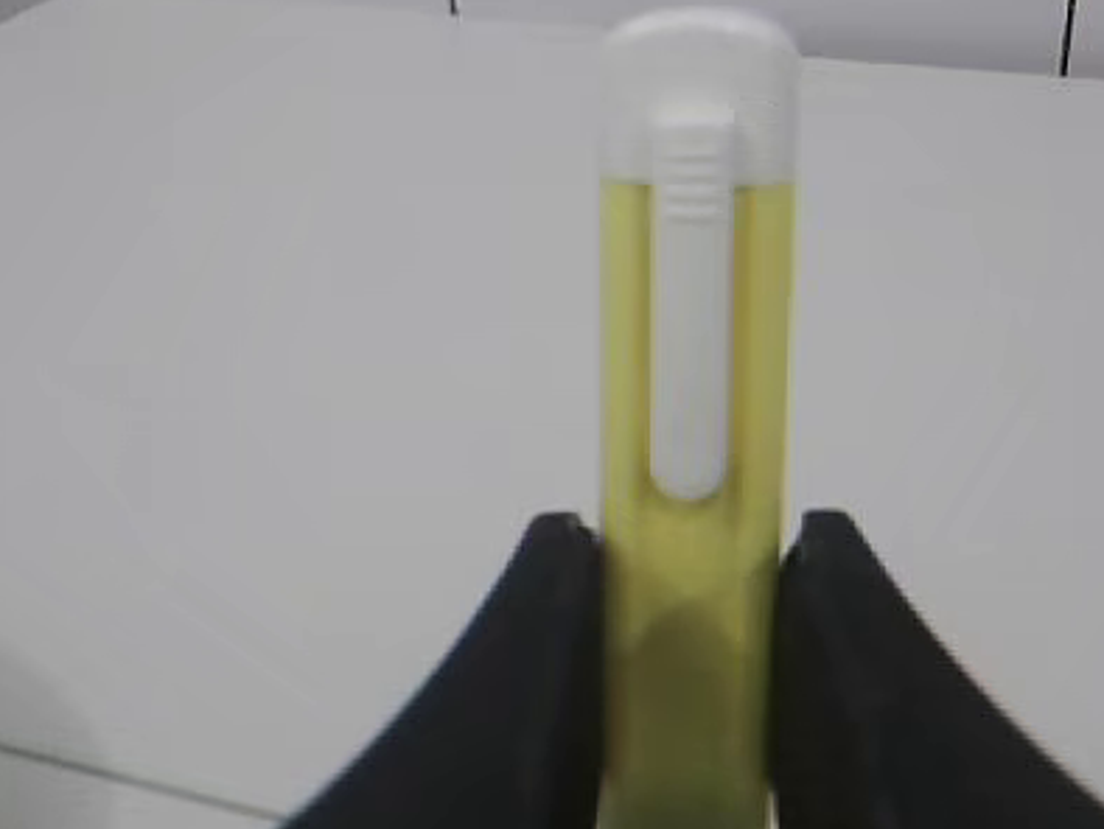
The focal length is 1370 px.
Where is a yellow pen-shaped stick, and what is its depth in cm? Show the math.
Pixel: (699, 116)
Edges: (603, 499), (779, 504)
Apparent size = √((779 - 603)² + (504 - 499)²) = 176 px
Physical size ≈ 1.4 cm
Depth = focal length · physical size / apparent size = 1370 · 1.4 / 176 = 10.9 cm
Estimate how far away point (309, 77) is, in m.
0.870
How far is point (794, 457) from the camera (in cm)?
50.6
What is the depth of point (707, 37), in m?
0.105
